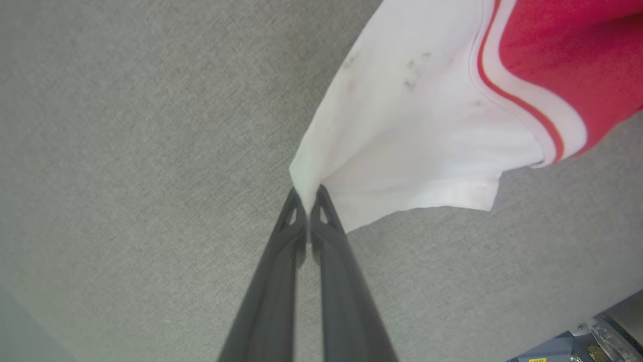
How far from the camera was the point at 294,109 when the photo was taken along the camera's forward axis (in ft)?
0.470

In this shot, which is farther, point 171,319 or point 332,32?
point 171,319

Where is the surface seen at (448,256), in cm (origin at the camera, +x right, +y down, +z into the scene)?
(8.4, 5.4, 15.8)

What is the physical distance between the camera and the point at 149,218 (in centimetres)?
17.4

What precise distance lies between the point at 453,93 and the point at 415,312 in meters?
0.150

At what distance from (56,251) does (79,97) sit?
0.140 meters

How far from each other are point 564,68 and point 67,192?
340mm

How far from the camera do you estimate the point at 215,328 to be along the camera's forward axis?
0.194 m

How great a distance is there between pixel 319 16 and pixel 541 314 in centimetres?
25.9

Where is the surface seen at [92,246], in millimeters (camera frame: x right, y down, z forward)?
(-182, 59, 189)

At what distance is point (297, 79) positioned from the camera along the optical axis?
0.458ft

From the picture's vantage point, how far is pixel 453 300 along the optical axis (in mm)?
170

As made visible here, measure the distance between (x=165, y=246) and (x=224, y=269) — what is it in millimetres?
47

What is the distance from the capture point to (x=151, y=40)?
14.5 centimetres

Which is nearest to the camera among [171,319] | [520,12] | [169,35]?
[520,12]

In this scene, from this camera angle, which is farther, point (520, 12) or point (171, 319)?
point (171, 319)

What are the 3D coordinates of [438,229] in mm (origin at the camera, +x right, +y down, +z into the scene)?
(74, 36, 153)

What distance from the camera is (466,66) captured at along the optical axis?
132 millimetres

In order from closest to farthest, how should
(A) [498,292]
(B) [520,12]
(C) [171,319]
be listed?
(B) [520,12], (A) [498,292], (C) [171,319]

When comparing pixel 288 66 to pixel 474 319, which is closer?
pixel 288 66

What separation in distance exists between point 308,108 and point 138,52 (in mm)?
113

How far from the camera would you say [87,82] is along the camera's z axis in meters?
0.158

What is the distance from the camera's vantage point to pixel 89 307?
210 mm
